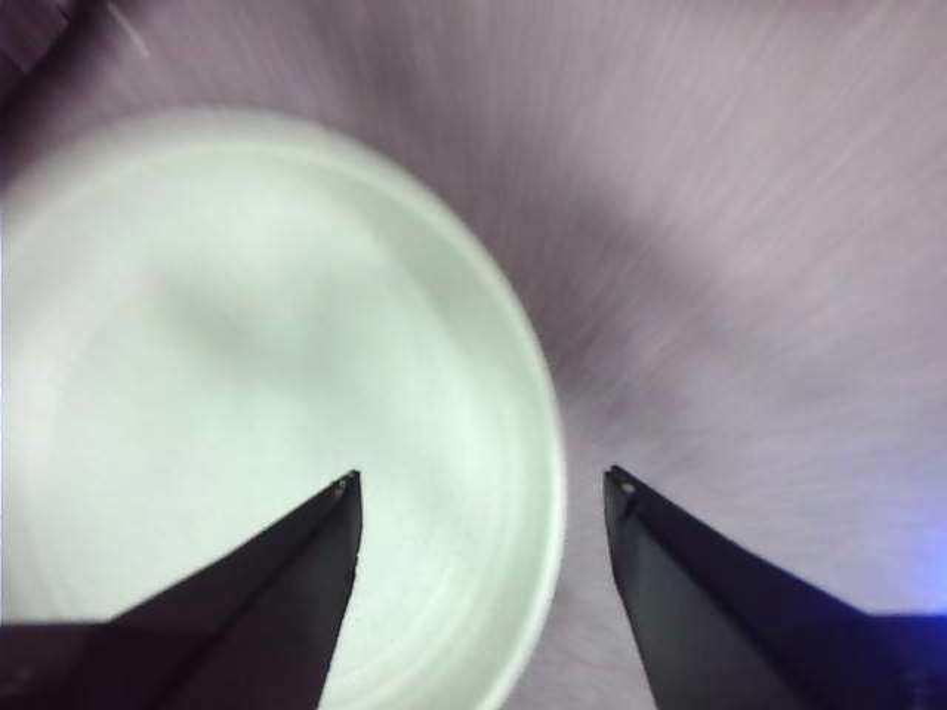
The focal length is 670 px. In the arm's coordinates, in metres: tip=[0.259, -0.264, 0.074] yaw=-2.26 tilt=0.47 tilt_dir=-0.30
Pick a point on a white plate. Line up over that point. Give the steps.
White plate: at (252, 317)
Where the gripper would land: (523, 464)
Error right in the picture ~ -0.091 m
Error up in the picture ~ 0.046 m
Picture right, in the arm's axes = (cos(yaw), sin(yaw)) = (cos(-2.26), sin(-2.26)) = (-0.636, -0.772)
Picture up, in the arm's axes = (-sin(yaw), cos(yaw)) = (0.772, -0.636)
Move = error right * picture right + error up * picture up = -0.091 * (-0.636, -0.772) + 0.046 * (0.772, -0.636) = (0.093, 0.041) m
Goal = tip + move = (0.259, -0.264) + (0.093, 0.041) = (0.352, -0.223) m
Length of the move = sqrt(0.093**2 + 0.041**2) = 0.102 m
Already lined up (within 0.02 m)? 0.102 >= 0.02, so no
